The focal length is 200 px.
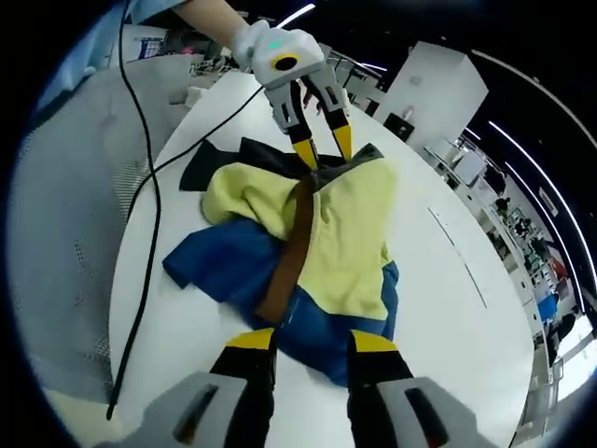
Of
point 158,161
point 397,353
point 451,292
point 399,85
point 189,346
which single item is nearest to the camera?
point 397,353

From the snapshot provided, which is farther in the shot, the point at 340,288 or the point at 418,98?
the point at 418,98

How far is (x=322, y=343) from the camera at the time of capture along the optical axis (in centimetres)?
12.5

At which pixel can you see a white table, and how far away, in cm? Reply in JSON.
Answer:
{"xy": [438, 308], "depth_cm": 21.7}

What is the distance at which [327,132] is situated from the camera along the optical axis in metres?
0.493

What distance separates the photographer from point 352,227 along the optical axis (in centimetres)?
16.9

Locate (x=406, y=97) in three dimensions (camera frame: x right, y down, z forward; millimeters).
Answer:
(1437, -2100, 2076)

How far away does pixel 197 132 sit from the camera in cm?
26.4

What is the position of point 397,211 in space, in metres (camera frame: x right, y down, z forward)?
(0.165, -0.052, 0.336)

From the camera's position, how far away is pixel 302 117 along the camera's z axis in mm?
205

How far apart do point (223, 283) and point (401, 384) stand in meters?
0.129

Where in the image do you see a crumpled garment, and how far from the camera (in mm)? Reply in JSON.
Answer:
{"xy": [317, 243], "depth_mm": 165}

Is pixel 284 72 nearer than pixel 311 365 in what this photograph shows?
No

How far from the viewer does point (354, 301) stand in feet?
0.486

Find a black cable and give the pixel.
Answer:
(150, 259)

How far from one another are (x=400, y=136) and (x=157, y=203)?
9.211 ft

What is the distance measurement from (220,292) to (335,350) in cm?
9.3

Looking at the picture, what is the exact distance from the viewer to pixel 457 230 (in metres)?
0.447

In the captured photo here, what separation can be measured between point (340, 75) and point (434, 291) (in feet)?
21.622

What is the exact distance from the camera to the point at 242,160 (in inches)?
9.65
